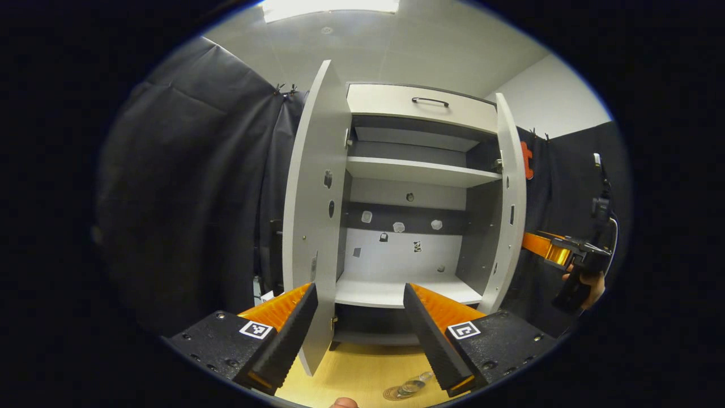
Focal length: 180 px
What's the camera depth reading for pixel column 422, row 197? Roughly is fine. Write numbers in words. Seventy centimetres
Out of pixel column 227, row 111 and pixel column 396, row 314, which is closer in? Pixel column 227, row 111
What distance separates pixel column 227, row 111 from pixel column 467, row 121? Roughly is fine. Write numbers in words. Eighty centimetres
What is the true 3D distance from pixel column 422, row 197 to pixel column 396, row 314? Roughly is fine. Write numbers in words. Fifty-five centimetres
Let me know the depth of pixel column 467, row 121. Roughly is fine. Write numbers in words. Forty-one centimetres
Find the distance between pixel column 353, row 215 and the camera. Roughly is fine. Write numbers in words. Seventy-three centimetres
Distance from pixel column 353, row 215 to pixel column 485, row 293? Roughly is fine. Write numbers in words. Fifty-eight centimetres
